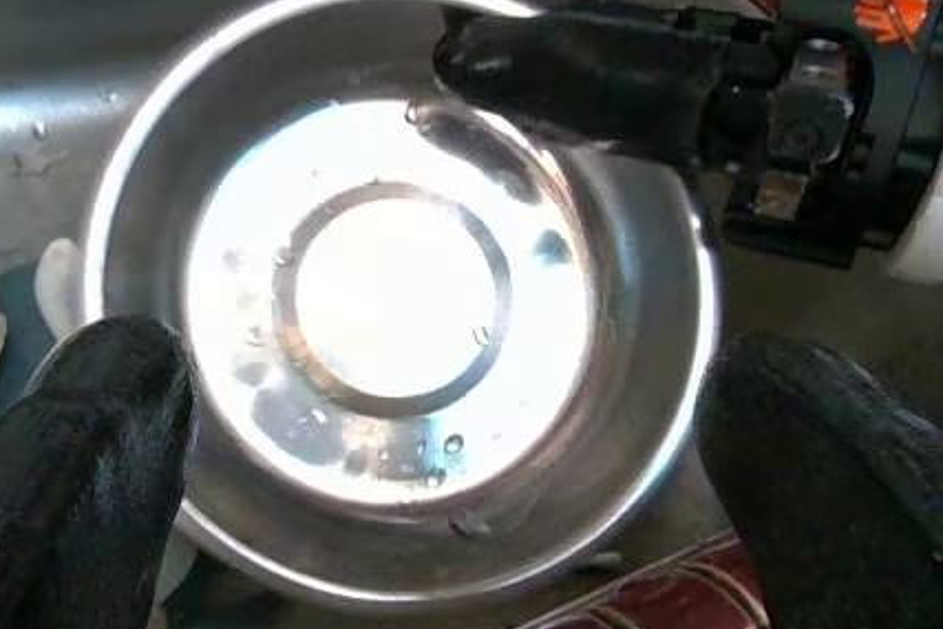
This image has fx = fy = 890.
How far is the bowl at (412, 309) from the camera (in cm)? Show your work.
Actual size ≈ 13.4 cm
Opposite edges: (272, 1), (536, 582)
Size in the image = √((536 − 272)² + (582 − 1)²) = 638 px
Distance from the camera = focal length × actual size / size in the image = 890 × 13.4 / 638 = 18.7 cm
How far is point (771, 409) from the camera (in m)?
0.087
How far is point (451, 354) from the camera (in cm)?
20.5
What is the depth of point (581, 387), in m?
0.208
